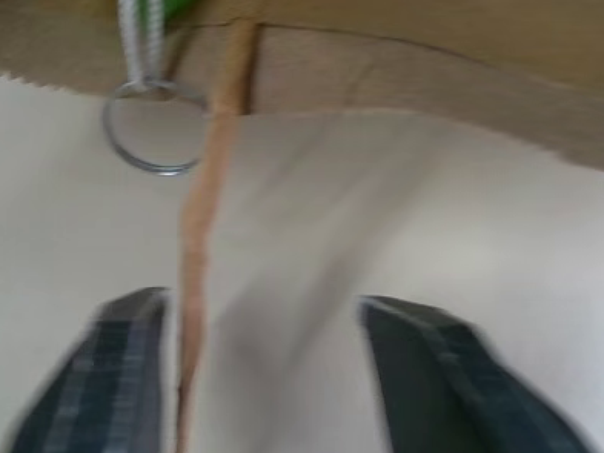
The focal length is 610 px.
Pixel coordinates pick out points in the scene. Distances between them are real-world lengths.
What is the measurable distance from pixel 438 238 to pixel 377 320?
0.04 meters

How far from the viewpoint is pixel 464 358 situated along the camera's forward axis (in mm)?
78

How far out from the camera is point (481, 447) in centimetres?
6.8

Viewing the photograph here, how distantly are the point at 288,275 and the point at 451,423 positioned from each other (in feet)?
0.20

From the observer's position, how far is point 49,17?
4.90 inches

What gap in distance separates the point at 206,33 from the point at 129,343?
0.247ft

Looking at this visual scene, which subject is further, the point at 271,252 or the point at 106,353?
the point at 271,252

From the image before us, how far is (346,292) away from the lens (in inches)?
5.12

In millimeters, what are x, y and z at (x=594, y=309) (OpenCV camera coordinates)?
(59, 17, 133)

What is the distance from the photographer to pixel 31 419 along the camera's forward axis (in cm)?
6.2

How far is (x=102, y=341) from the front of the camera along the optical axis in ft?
0.24

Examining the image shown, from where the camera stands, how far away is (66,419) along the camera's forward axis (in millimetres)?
61

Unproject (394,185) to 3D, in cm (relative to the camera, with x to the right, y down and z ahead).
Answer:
(2.0, -0.9, 13.8)

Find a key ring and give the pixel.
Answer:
(152, 129)

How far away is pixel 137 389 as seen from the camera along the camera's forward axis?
6.5cm

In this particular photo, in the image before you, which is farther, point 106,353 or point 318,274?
point 318,274
